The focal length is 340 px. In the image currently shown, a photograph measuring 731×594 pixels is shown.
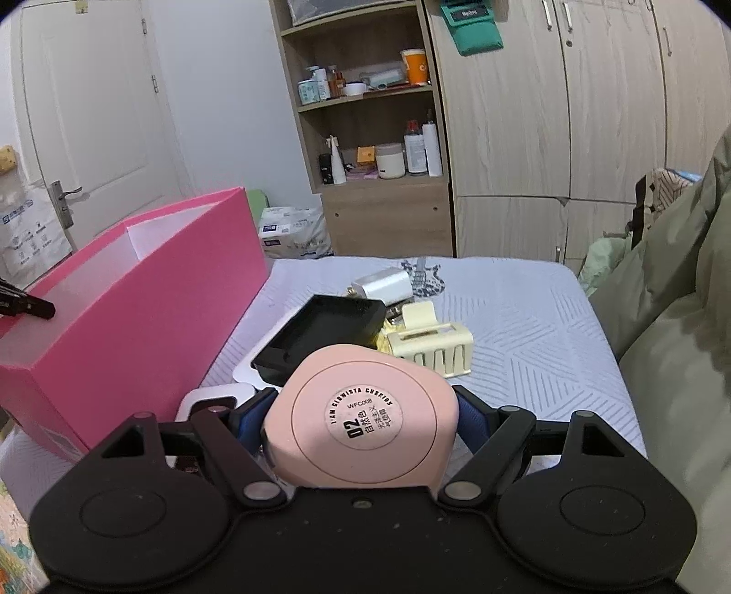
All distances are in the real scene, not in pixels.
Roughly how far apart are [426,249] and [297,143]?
2.587ft

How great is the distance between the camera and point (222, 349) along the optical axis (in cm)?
27.1

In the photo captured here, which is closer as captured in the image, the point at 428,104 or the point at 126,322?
the point at 126,322

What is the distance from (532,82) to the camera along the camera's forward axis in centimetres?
72.8

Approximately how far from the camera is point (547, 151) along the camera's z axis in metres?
0.842

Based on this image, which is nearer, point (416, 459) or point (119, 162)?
point (416, 459)

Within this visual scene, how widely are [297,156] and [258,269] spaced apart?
4.288ft

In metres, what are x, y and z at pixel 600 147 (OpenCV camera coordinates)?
(0.737, -0.525, 0.771)

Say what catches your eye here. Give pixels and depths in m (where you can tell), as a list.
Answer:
- box (151,292): 0.198 m
- white charger (381,283): 0.272 m
- black tray (319,333): 0.244 m
- pink cushion compact (360,420)

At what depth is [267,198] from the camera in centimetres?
160.3

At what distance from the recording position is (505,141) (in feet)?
2.843

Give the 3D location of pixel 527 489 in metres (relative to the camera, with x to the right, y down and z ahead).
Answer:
(0.031, 0.033, 0.053)

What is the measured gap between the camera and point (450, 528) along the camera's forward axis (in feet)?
0.157

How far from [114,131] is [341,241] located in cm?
120.8

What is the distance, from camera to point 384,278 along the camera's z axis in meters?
0.274

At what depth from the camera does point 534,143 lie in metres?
0.841

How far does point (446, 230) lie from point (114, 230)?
998 millimetres

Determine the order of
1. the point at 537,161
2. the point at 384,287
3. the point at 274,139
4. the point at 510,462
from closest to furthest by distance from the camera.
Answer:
the point at 510,462, the point at 384,287, the point at 537,161, the point at 274,139
